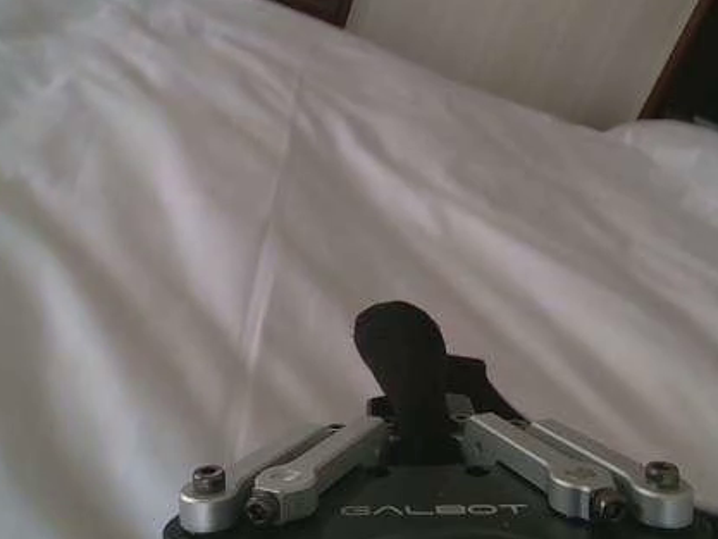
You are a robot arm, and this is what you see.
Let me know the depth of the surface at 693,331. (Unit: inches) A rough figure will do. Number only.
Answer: 21
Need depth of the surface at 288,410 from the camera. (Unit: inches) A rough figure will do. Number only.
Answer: 13
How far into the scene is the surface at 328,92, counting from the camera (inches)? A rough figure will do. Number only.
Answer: 32
